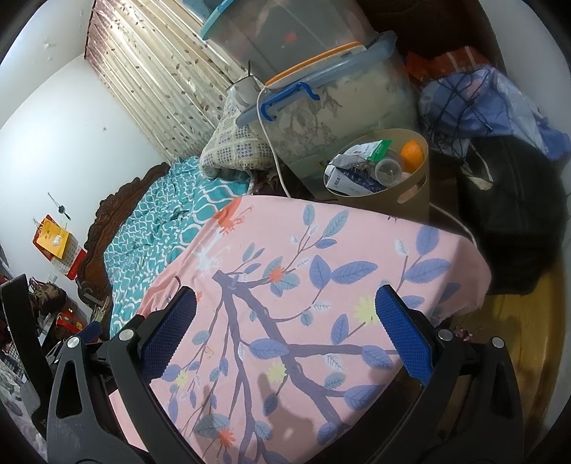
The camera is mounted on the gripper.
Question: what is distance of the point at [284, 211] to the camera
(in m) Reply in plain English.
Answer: The camera sees the point at [284, 211] at a depth of 0.415 meters.

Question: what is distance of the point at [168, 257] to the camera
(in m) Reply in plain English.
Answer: The camera sees the point at [168, 257] at a depth of 0.668 meters.

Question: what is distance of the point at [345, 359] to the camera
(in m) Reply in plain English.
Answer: The camera sees the point at [345, 359] at a depth of 0.168 meters.

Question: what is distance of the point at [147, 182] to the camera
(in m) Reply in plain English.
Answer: The camera sees the point at [147, 182] at a depth of 2.050 meters.

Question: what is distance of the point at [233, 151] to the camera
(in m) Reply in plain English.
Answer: The camera sees the point at [233, 151] at a depth of 0.682 meters.

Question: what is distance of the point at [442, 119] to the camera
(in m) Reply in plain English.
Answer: The camera sees the point at [442, 119] at a depth of 0.457 meters.

